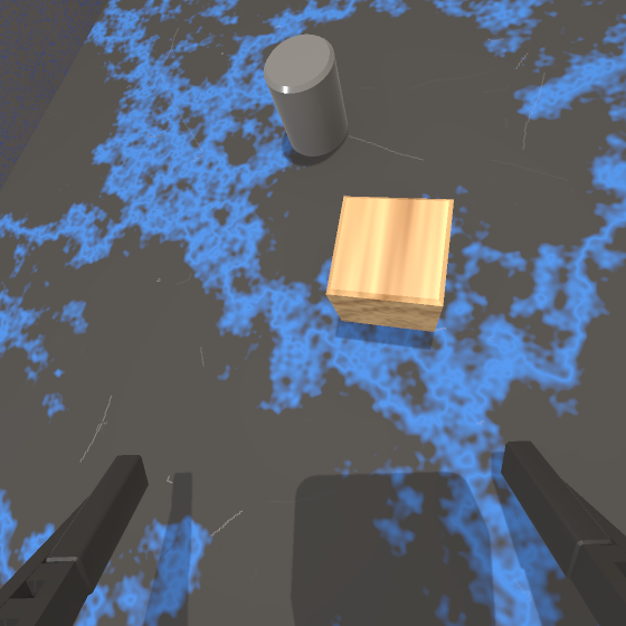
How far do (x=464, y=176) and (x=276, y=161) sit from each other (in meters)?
0.083

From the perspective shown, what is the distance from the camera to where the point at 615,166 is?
5.36 inches

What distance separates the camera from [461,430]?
12.3cm

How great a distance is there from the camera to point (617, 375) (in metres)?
0.118

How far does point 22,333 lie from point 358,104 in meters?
0.192

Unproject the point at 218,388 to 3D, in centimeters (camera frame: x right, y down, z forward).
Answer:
(-3.8, 3.0, 14.7)

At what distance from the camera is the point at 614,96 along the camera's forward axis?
0.471 ft

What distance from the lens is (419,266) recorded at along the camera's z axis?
0.352 ft

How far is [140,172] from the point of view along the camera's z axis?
0.625 ft

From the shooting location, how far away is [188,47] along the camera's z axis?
0.209 meters

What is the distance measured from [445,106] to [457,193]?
0.142 ft

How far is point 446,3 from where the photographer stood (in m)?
0.175

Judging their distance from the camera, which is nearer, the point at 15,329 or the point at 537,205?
the point at 537,205

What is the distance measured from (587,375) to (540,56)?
5.24 inches

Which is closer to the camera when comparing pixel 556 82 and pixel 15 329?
pixel 556 82

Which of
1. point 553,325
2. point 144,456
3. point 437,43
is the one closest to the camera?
point 553,325

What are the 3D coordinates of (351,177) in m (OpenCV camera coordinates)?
(0.017, -0.059, 0.161)

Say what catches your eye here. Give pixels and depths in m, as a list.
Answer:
- cylinder (307,94): 0.135 m
- block (391,261): 0.110 m
